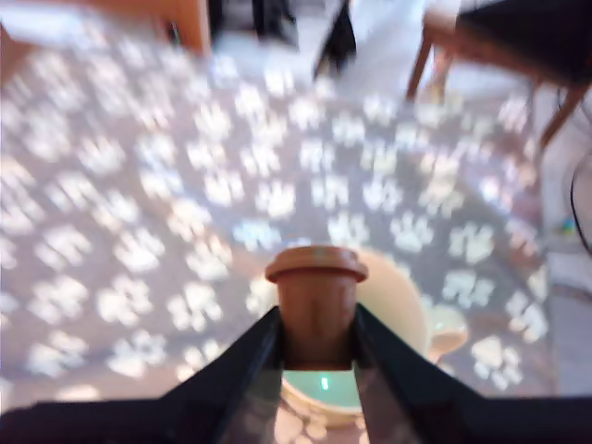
[request] Do you think the spot at x=539, y=288 or the spot at x=313, y=272 is closer to the camera?
[reply] the spot at x=313, y=272
[request] Estimate how far from the lens the spot at x=494, y=403 is.
[reply] ~5.6 centimetres
[request] Give me the range from the camera to the spot at x=105, y=280.
[reply] ~29.2 centimetres
[request] Which is farther away in this picture, the spot at x=315, y=34 or the spot at x=584, y=292?
[reply] the spot at x=315, y=34
[request] Could you tell me how far apart the spot at x=207, y=358 and the spot at x=315, y=34 really are?
[reply] ~141.7 centimetres
